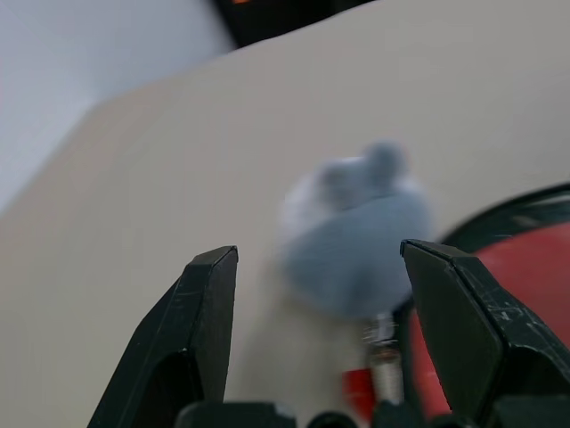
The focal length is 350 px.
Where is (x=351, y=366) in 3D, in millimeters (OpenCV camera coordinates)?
(31, 71, 165)

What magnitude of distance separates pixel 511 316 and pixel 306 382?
4.90 inches

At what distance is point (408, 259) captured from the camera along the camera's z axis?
10.5 centimetres

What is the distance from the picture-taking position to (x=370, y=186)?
0.136 m

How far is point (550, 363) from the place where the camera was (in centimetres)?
5.8

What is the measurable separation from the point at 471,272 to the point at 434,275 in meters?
0.011

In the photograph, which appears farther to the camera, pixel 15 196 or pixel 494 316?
pixel 15 196

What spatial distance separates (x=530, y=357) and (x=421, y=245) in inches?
1.61

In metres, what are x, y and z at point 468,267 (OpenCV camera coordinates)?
(0.041, 0.012, 0.077)

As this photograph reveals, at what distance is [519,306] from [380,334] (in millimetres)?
99

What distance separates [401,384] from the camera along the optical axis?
144mm

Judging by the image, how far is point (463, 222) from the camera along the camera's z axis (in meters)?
0.186

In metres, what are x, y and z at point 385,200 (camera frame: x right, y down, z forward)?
(0.040, -0.006, 0.139)

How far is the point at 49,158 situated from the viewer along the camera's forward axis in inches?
21.48

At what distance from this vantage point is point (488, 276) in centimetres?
7.4

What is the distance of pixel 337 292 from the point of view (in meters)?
0.154

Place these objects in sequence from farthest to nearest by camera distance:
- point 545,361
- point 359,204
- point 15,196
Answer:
point 15,196
point 359,204
point 545,361

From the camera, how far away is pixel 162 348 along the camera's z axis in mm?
61

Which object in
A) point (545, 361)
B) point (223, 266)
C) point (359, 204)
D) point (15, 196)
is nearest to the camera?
point (545, 361)

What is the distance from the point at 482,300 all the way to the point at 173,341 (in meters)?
0.059

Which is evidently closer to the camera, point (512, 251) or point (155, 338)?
point (155, 338)

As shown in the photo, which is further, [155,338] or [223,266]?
[223,266]

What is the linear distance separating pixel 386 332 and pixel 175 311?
117mm
